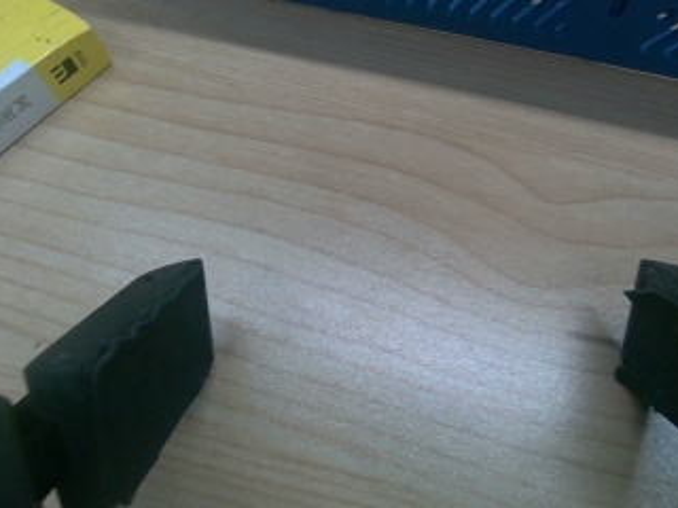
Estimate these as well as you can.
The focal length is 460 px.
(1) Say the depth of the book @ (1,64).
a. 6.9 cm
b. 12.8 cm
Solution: b
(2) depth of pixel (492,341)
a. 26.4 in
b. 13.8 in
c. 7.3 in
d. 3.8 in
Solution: d
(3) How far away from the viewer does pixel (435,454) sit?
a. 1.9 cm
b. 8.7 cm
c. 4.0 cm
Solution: b
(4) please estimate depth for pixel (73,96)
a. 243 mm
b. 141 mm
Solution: b
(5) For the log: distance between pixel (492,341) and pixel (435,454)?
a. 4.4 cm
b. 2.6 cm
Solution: b
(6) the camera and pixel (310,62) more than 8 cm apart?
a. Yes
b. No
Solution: a
